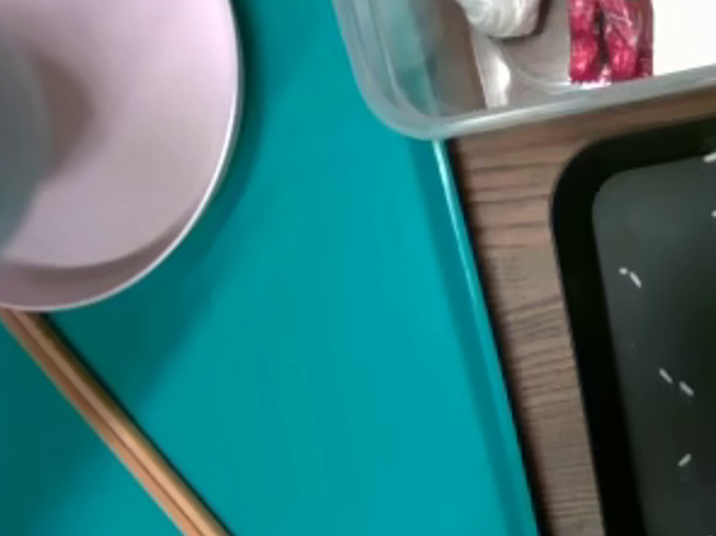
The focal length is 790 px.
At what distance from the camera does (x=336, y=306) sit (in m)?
0.322

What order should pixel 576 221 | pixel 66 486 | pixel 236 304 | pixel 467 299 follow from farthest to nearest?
pixel 66 486, pixel 236 304, pixel 467 299, pixel 576 221

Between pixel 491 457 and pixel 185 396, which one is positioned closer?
pixel 491 457

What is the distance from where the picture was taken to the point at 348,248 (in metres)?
0.319

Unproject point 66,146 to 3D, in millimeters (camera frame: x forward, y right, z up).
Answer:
(353, -115, 49)

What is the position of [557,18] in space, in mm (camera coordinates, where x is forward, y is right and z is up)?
(280, 72, 90)

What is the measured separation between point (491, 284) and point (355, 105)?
87 mm

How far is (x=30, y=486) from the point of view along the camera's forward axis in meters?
0.383

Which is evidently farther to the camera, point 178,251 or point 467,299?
point 178,251

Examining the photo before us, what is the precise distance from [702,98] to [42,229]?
270mm

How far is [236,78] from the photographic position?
31.4 cm

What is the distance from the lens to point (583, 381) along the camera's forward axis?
0.277m

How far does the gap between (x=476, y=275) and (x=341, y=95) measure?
8.9 centimetres

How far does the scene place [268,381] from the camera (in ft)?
1.101

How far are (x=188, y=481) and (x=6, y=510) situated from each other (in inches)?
3.78

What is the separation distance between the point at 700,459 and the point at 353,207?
6.47 inches

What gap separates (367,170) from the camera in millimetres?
313

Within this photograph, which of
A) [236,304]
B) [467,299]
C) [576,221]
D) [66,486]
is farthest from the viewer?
[66,486]

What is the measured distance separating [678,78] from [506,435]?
15.3 centimetres

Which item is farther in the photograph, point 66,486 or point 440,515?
point 66,486

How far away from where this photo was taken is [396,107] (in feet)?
0.688

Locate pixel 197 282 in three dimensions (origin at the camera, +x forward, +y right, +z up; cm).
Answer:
(34.4, -6.4, -0.7)

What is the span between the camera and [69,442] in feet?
1.225
